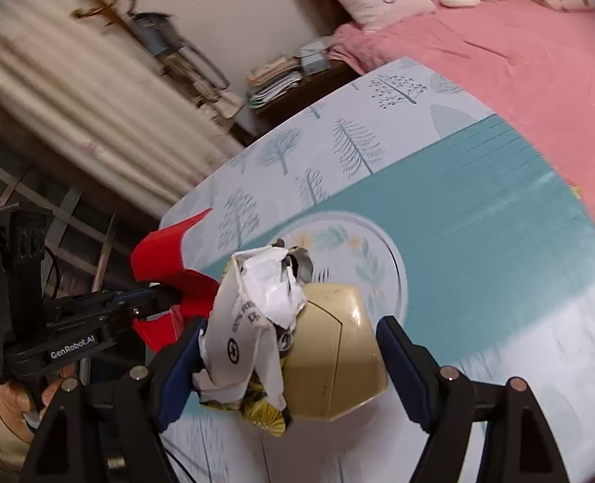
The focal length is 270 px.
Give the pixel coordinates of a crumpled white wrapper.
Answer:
(249, 331)

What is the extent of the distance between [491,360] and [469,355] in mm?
20

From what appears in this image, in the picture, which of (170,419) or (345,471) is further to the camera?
(345,471)

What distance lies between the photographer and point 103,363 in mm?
492

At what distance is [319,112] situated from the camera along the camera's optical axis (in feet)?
1.423

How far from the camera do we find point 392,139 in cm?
31.2

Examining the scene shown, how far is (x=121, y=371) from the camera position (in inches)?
20.63

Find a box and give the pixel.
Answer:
(335, 357)

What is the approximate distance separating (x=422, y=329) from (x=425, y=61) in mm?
702

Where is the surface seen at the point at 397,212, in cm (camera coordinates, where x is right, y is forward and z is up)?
(10.5, 26.4, 3.1)

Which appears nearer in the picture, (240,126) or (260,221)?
(260,221)

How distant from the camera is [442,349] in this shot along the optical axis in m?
0.181

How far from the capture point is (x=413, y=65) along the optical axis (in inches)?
14.19

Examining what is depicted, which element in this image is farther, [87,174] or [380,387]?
[87,174]

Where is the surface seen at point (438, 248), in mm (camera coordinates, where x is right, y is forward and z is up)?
(132, 222, -6)

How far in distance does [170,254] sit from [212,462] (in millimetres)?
280

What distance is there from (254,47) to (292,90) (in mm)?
423

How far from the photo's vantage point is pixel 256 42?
1034mm

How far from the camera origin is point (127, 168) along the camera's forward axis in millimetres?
601
